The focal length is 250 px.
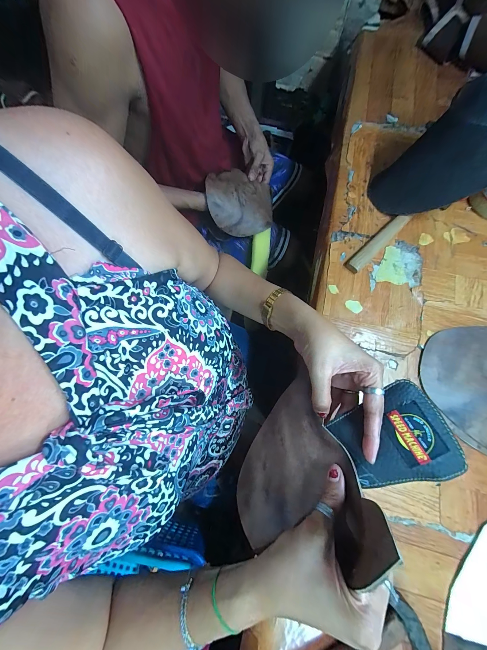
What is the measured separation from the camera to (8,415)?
0.14 meters

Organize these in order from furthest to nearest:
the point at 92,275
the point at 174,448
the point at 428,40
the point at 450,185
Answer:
the point at 428,40 > the point at 450,185 > the point at 174,448 > the point at 92,275

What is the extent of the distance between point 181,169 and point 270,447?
61.2 centimetres

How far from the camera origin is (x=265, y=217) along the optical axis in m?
0.64

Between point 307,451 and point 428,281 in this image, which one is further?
point 428,281

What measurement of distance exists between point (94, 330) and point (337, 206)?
0.48 m

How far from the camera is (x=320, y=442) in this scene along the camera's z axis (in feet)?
0.88

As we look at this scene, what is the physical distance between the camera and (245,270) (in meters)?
0.38

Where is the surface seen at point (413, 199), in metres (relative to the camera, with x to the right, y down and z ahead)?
(0.288, -0.213, 0.417)

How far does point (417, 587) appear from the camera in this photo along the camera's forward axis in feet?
1.01

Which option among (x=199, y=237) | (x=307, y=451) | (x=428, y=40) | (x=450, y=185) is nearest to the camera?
(x=307, y=451)

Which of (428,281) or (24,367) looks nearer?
(24,367)

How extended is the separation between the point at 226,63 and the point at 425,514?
74.4cm

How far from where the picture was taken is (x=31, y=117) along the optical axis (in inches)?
5.77

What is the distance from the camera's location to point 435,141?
372 millimetres

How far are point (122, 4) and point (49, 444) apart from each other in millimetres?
527

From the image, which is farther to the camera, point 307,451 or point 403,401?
point 307,451

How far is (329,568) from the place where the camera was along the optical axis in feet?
0.63

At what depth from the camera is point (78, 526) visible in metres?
0.18

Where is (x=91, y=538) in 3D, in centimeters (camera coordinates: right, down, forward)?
(-11.6, 16.3, 18.8)

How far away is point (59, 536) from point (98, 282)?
0.572ft

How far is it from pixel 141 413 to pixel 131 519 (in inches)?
4.39

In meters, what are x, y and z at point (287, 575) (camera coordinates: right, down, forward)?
(0.034, 0.197, 0.194)
